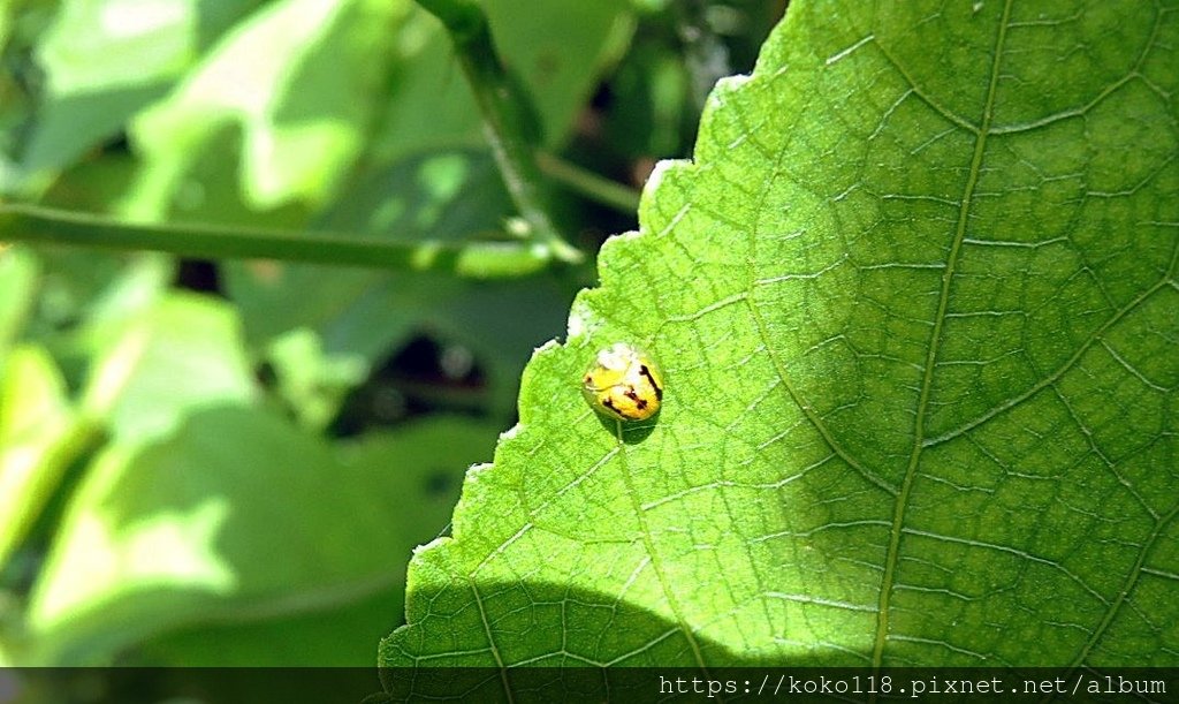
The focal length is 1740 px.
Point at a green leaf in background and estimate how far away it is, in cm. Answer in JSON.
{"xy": [245, 544], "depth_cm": 16.9}
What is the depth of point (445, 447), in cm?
18.0
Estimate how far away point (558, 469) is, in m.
0.10
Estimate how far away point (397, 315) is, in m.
0.17
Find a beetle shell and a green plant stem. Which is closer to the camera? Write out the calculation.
Beetle shell: pixel (624, 384), depth ≈ 9.8 cm
Green plant stem: pixel (590, 184), depth ≈ 16.3 cm
Comparison: 9.8 < 16.3
Closer to the camera: beetle shell
